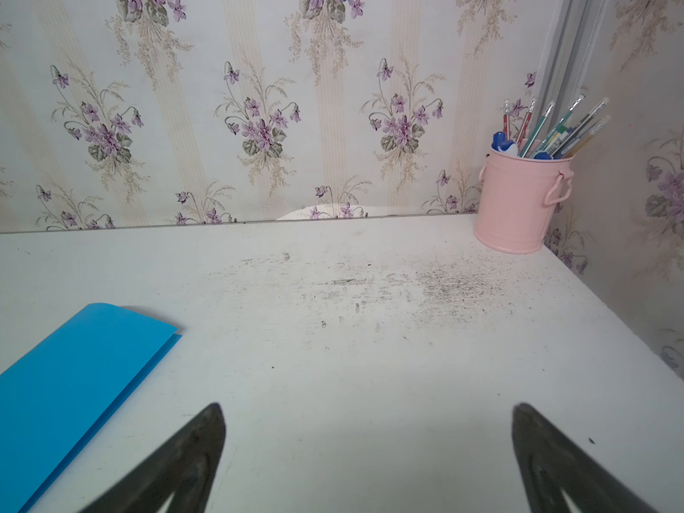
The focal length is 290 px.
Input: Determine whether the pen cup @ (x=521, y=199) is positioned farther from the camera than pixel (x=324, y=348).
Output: Yes.
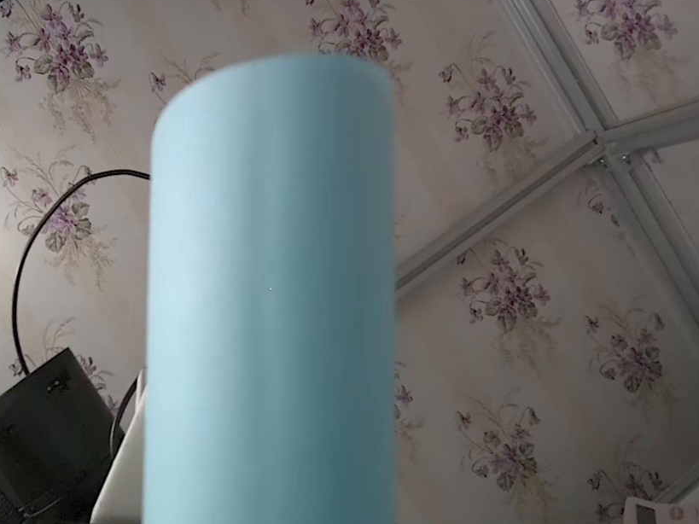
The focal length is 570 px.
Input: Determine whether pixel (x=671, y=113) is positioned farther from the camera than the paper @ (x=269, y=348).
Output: Yes.
